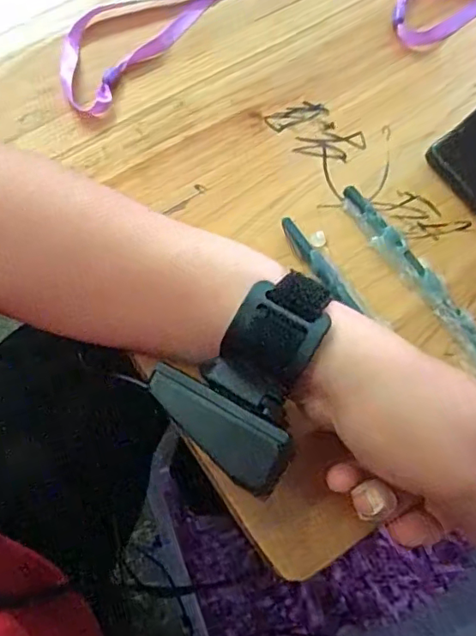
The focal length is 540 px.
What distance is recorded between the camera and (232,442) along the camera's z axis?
234 millimetres

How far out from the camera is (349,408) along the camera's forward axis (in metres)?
0.225

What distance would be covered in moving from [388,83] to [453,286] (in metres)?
0.154

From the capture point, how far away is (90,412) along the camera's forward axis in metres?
0.526

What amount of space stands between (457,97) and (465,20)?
73 millimetres

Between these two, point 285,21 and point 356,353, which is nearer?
point 356,353

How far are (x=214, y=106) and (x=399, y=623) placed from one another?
2.314 feet

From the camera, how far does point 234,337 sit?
224mm

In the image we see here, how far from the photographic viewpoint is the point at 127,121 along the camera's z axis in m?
0.344

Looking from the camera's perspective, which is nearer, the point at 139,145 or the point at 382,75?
the point at 139,145

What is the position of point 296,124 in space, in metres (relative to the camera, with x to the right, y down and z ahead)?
(0.037, -0.127, 0.361)

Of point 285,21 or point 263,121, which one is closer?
point 263,121

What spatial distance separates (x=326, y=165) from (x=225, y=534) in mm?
608

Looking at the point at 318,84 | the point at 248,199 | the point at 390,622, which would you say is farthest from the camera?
the point at 390,622

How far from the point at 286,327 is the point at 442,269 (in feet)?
0.521

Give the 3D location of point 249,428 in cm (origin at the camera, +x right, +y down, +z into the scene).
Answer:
(0.4, 4.6, 23.2)

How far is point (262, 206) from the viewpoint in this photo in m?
0.335

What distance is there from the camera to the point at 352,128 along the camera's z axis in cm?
36.8

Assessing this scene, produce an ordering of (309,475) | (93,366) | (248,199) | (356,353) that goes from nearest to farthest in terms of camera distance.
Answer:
(356,353) → (309,475) → (248,199) → (93,366)

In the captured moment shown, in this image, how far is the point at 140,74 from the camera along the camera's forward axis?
35.9cm

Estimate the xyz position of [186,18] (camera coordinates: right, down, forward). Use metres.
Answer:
(-0.038, -0.215, 0.385)

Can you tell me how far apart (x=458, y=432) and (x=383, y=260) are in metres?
0.134

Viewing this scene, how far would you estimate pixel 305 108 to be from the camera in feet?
1.205
